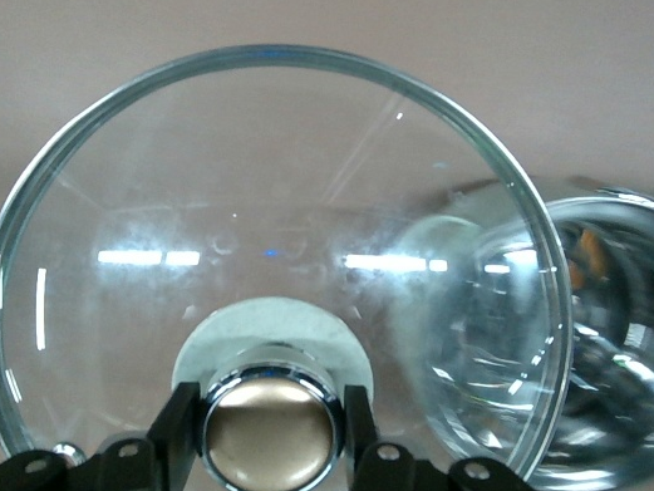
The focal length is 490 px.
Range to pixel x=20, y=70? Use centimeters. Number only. 45.0
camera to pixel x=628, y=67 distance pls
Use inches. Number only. 17.8
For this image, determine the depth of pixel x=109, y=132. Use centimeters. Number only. 19.8
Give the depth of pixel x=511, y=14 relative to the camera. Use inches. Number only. 17.5
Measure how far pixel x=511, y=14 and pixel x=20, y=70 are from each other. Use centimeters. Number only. 46.4
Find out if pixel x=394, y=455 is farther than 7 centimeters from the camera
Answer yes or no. Yes.
